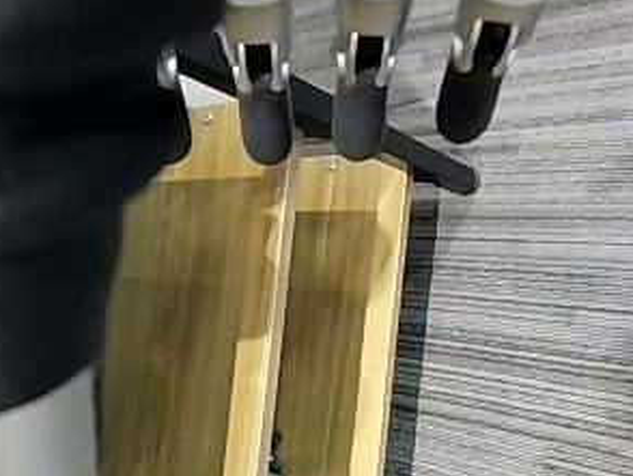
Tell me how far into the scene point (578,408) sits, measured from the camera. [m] Around 0.635m.
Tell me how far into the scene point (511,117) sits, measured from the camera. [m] Around 0.707m.
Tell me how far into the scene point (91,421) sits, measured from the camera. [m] Around 0.059m.
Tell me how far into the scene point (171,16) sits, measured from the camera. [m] Around 0.056m.
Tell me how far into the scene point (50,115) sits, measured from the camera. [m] Around 0.048m.
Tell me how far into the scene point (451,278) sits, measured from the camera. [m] Around 0.716m.
